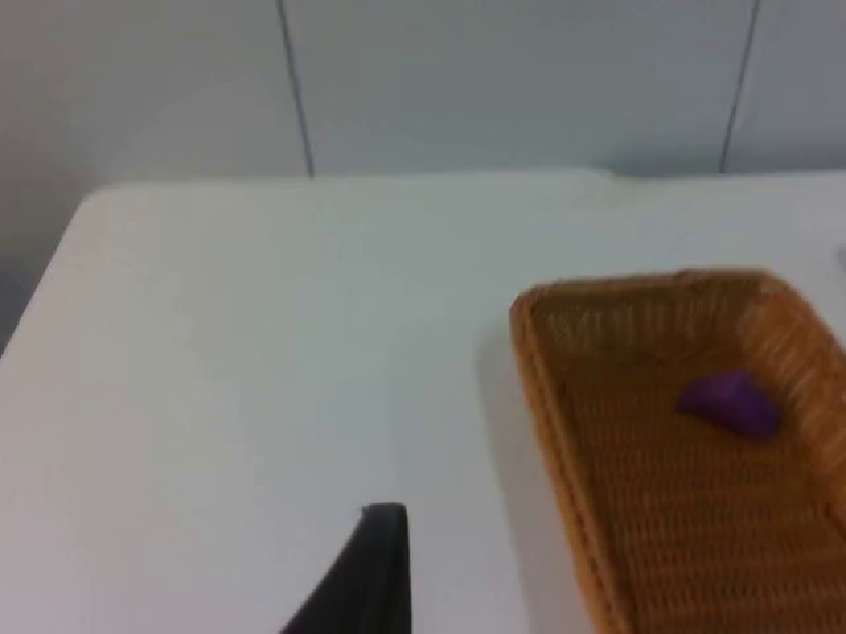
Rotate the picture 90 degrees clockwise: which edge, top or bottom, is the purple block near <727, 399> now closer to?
bottom

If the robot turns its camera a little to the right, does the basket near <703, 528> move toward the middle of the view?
yes

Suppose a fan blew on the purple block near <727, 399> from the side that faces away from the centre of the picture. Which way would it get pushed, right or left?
left

